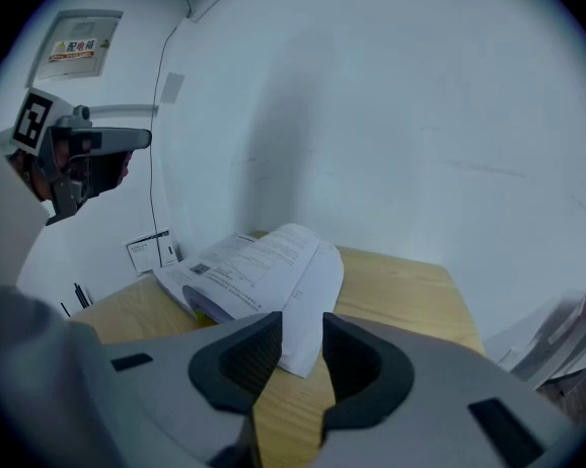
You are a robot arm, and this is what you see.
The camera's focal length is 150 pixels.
Along the camera's viewing axis, the spot at pixel (276,355) is 0.093 meters out.
When the spot at pixel (405,316) and the spot at pixel (196,262) are compared by camera distance, the farther is the spot at pixel (196,262).
When the spot at pixel (209,278) and the spot at pixel (349,231) are compared by camera distance, the farther is the spot at pixel (349,231).
Looking at the spot at pixel (270,118) and the spot at pixel (371,181), what sits nearer the lens is the spot at pixel (371,181).
The Euclidean distance from the spot at pixel (209,278) to the spot at pixel (371,181) measures 0.384 meters.
In the real scene, the spot at pixel (405,316) and the spot at pixel (270,118) are separated by 0.593 meters, point to point.
